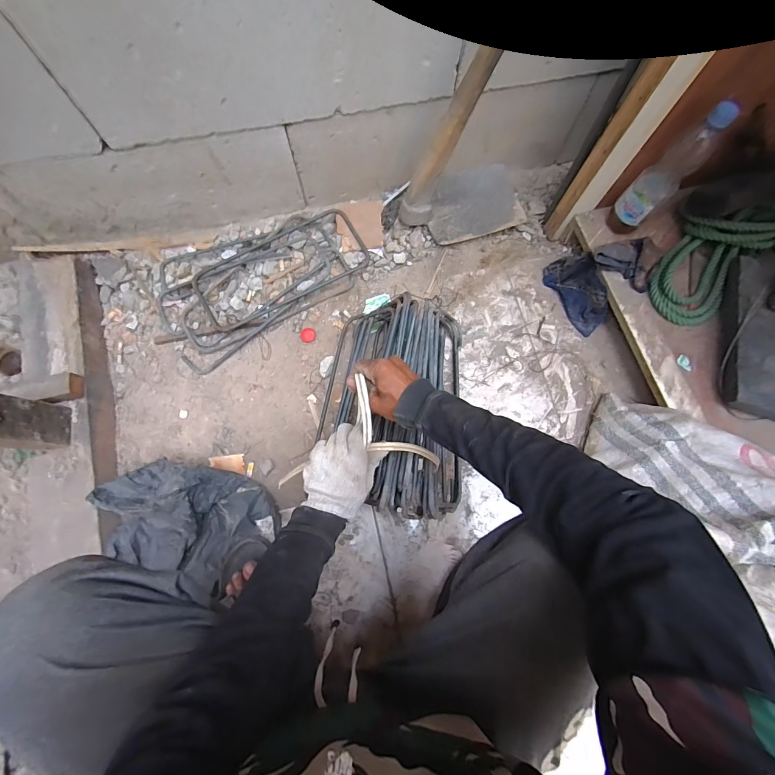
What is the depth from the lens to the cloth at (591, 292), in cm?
72.3
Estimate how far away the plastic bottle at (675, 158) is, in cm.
62.3
